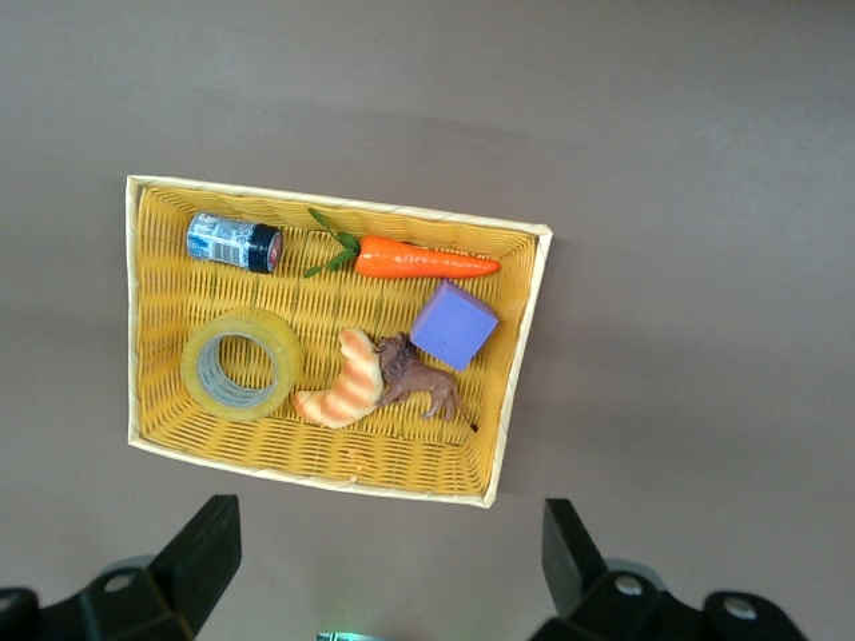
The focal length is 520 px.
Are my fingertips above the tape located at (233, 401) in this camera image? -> No
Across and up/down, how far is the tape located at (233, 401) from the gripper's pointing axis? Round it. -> Left: 19cm, down: 7cm
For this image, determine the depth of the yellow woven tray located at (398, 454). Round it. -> 56cm
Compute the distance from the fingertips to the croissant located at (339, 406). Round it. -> 39cm
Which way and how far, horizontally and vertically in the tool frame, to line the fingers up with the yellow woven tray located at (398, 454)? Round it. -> Left: 2cm, down: 13cm
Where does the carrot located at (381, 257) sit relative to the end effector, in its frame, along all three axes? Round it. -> Left: 3cm, up: 8cm, forward: 35cm
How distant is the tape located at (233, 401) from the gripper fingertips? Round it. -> 43cm
